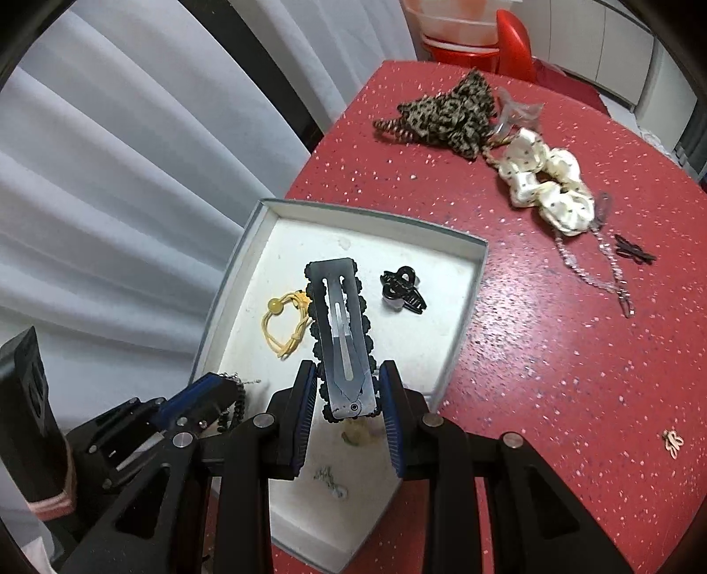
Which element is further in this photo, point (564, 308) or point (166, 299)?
point (166, 299)

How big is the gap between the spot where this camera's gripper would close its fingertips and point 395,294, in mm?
78

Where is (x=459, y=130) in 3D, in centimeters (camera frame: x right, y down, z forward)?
(10.8, -16.2, 20.4)

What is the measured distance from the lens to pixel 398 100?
0.267 meters

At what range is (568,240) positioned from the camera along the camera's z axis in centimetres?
16.7

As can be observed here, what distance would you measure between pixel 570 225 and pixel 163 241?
476 mm

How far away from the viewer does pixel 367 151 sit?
0.845 feet

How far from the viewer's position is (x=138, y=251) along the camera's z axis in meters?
0.277

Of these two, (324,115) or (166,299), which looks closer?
(166,299)

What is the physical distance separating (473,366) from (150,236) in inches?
16.20

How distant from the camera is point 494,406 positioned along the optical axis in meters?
0.165

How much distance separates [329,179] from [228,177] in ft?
0.661

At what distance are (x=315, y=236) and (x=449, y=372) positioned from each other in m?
0.167

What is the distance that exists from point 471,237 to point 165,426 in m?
0.237

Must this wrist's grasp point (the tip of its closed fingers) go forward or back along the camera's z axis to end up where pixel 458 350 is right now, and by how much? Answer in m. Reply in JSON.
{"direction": "forward", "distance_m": 0.033}

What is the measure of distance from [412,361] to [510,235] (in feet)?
0.428

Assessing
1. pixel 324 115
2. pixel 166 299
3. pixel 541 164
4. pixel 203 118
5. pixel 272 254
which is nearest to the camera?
pixel 541 164

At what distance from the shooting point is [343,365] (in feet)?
0.398

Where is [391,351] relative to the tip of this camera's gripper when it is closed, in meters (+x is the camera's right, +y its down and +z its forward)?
(0.033, 0.001, 0.070)

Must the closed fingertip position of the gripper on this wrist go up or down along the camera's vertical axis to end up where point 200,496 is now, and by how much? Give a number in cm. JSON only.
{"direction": "down", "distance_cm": 1.7}

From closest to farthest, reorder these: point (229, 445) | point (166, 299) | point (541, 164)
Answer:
point (229, 445)
point (541, 164)
point (166, 299)

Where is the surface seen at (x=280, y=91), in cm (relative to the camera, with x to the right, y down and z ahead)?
(-13.8, -44.9, 44.2)

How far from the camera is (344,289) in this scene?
0.424ft

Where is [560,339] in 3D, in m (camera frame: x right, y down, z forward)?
(0.162, 0.029, 0.157)

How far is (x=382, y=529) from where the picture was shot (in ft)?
0.544

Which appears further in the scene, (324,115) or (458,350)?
(324,115)

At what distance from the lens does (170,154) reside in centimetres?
27.2
